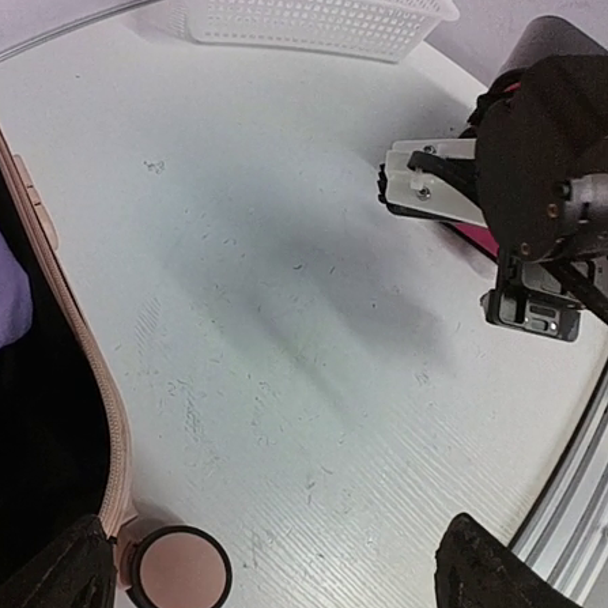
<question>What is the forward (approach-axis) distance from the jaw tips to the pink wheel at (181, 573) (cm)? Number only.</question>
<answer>6.9</answer>
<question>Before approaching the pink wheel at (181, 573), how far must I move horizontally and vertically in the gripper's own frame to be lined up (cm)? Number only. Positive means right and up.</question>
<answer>[-5.0, -12.8]</answer>
